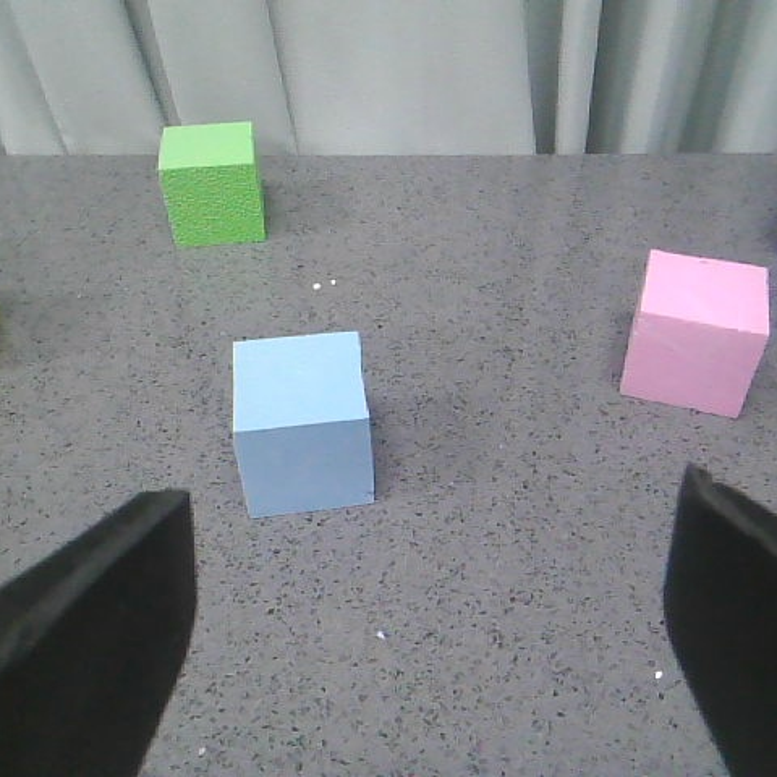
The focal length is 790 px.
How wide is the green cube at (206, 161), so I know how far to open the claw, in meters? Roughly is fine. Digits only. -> 0.06
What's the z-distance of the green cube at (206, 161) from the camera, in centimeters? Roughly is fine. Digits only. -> 52
